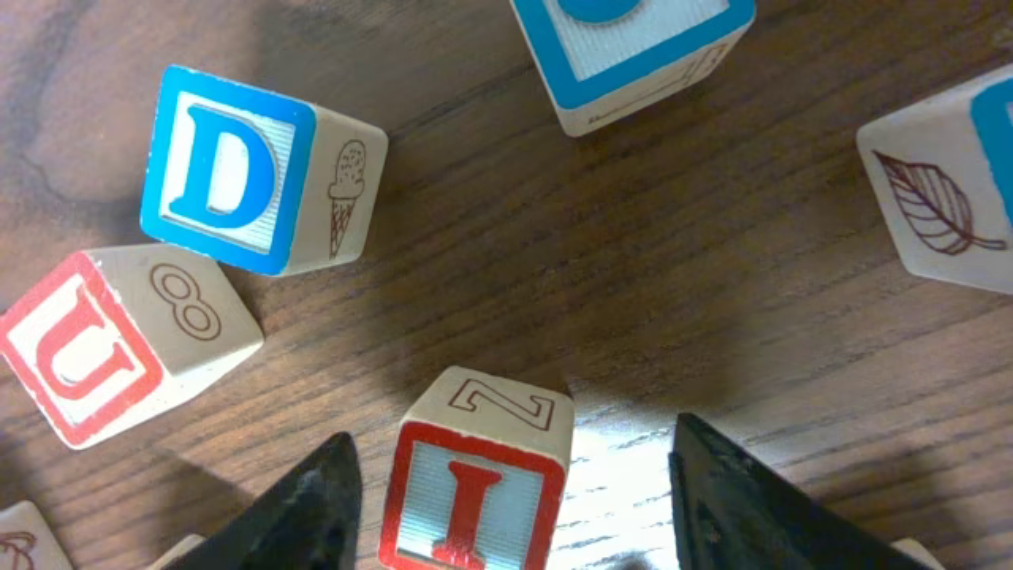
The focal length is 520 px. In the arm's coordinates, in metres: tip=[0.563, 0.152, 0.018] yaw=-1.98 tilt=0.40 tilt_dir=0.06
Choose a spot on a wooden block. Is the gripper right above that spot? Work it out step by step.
Wooden block: pixel (480, 469)
Where the gripper would land: (500, 471)
Gap right in the image ~ -0.002 m
Gap up in the image ~ 0.004 m
Image right, in the arm's axes = (cos(yaw), sin(yaw)) = (cos(-1.98), sin(-1.98)) = (-0.398, -0.917)
Image up, in the arm's axes = (-sin(yaw), cos(yaw)) = (0.917, -0.398)
Move = gap right * image right + gap up * image up = -0.002 * (-0.398, -0.917) + 0.004 * (0.917, -0.398) = (0.004, 0.000) m
Target = tip + move = (0.563, 0.152) + (0.004, 0.000) = (0.567, 0.152) m
Distance to move = sqrt(0.004**2 + 0.000**2) = 0.004 m
Lined up (within 0.02 m)? 0.004 < 0.02, so yes
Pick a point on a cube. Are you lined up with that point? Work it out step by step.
Cube: pixel (624, 49)
Where the gripper would land: (500, 471)
Gap right in the image ~ 0.021 m
Gap up in the image ~ 0.069 m
Image right, in the arm's axes = (cos(yaw), sin(yaw)) = (cos(-1.98), sin(-1.98)) = (-0.398, -0.917)
Image up, in the arm's axes = (-sin(yaw), cos(yaw)) = (0.917, -0.398)
Move = gap right * image right + gap up * image up = 0.021 * (-0.398, -0.917) + 0.069 * (0.917, -0.398) = (0.055, -0.047) m
Target = tip + move = (0.563, 0.152) + (0.055, -0.047) = (0.618, 0.105) m
Distance to move = sqrt(0.055**2 + (-0.047)**2) = 0.072 m
Lined up (within 0.02 m)? 0.072 >= 0.02, so no
